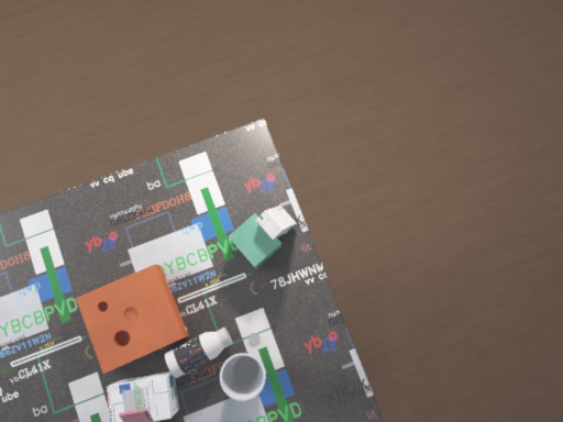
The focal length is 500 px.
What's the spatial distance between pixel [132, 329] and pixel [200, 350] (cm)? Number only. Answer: 11.7
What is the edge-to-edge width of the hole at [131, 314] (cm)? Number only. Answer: 2.4
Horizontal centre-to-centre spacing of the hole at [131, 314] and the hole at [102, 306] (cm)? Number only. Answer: 4.8
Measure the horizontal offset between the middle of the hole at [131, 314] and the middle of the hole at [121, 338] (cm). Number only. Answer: 4.1
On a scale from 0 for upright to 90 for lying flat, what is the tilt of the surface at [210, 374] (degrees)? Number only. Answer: 90
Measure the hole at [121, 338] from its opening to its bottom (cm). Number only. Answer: 2.5
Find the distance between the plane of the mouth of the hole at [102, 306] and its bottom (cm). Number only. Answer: 1.4
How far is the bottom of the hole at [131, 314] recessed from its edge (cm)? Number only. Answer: 0.4
